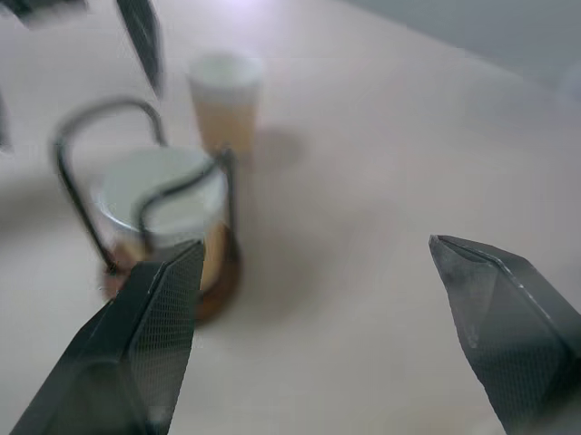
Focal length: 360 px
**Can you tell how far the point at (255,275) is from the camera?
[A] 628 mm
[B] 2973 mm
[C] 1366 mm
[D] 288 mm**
[D]

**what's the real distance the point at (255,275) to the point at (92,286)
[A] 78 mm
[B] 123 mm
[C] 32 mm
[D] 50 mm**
[B]

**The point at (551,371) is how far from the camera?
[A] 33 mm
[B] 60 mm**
[B]

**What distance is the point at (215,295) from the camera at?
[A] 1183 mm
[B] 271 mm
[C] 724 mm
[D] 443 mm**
[B]

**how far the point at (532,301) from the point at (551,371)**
12 mm.

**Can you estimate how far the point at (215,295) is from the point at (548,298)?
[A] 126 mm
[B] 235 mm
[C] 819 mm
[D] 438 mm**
[B]

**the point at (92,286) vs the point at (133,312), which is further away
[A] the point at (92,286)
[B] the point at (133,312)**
[A]

